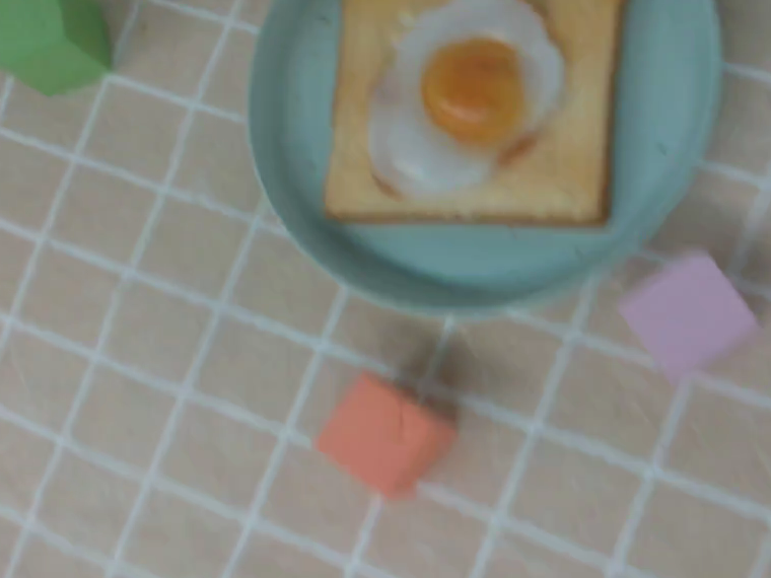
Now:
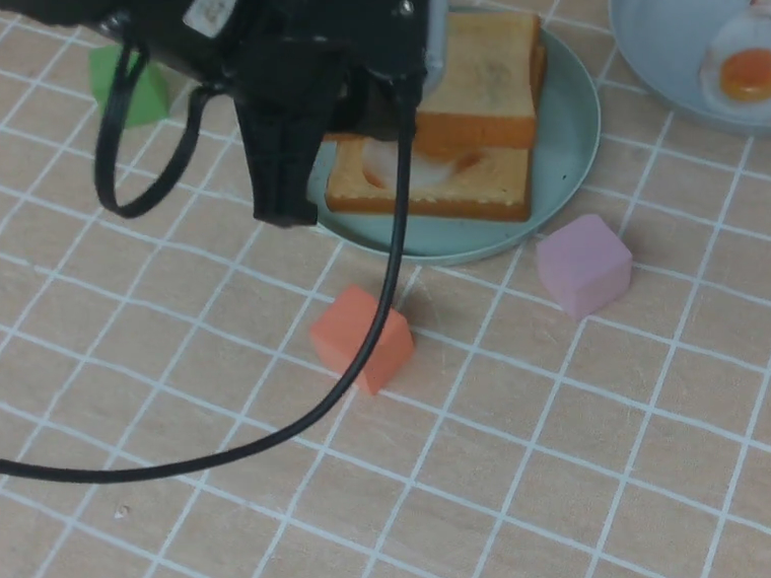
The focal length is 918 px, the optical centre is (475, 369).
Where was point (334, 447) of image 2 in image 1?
[365, 562]
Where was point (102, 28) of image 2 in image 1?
moved
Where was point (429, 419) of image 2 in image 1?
[480, 528]
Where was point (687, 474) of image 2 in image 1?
out of view
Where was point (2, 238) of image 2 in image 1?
out of view
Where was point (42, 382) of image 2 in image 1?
[19, 472]
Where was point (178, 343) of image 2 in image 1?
[165, 417]
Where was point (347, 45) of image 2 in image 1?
moved
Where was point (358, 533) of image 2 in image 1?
out of view
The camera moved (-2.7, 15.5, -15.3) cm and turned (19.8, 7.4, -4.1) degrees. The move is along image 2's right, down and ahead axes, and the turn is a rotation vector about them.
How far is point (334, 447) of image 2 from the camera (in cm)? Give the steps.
Match in image 1: (365, 562)
Lens distortion: small
With the camera's turn undone = (365, 562) rotated by (-19.8, -7.4, 4.1) degrees = (186, 932)
Shift in y = 932 - 447 = 485 px
Pixels from centre = 932 - 369 = 563 px
Depth = (focal length · move down - pixels from centre · move ahead) / shift = (918 · 15.5 - 563 · (-15.3)) / 485 = (14229 - (-8613.9)) / 485 = 22842.9 / 485 = 47.1 cm
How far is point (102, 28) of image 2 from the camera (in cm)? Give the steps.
Match in image 1: it moved, so can't triangulate
Depth ≈ 32.9 cm
